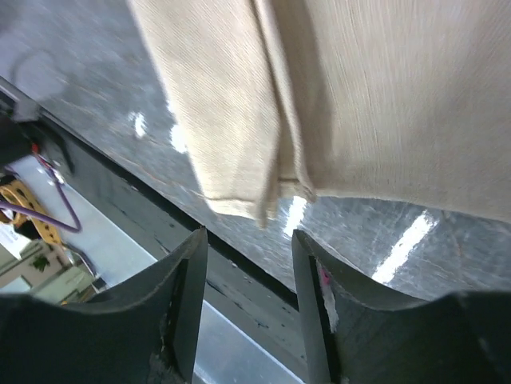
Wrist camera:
Operator question: is the cloth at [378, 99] to the gripper's left in this view? no
If I'm looking through this camera, how far away is the cloth? Answer in a sentence. The camera is separated from the cloth by 11.9 centimetres.
